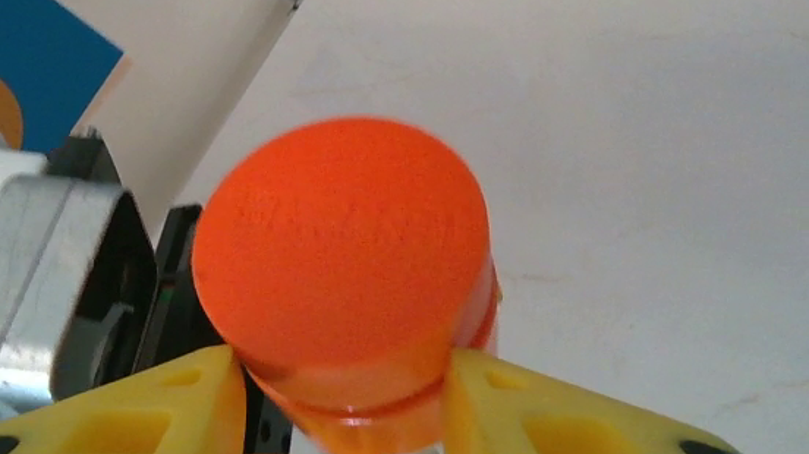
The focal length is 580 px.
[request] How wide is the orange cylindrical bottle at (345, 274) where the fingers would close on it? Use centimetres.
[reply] ~4.6 cm
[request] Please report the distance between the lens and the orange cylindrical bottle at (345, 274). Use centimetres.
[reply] ~8.8 cm
